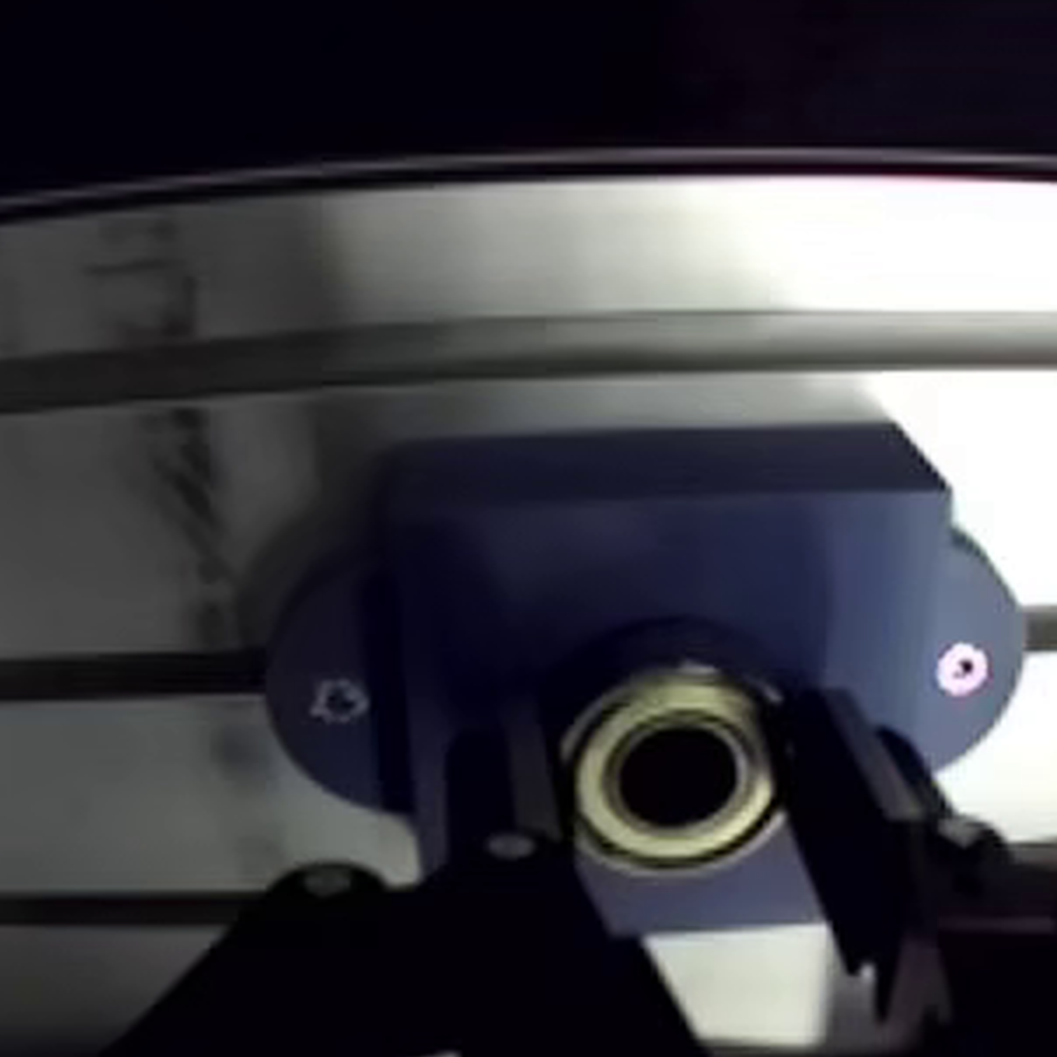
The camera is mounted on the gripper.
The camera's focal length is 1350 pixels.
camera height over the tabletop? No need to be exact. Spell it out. eighteen centimetres
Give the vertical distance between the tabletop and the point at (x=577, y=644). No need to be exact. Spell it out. three centimetres
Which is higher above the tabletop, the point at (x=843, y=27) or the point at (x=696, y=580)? the point at (x=696, y=580)
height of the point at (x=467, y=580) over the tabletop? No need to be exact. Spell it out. three centimetres
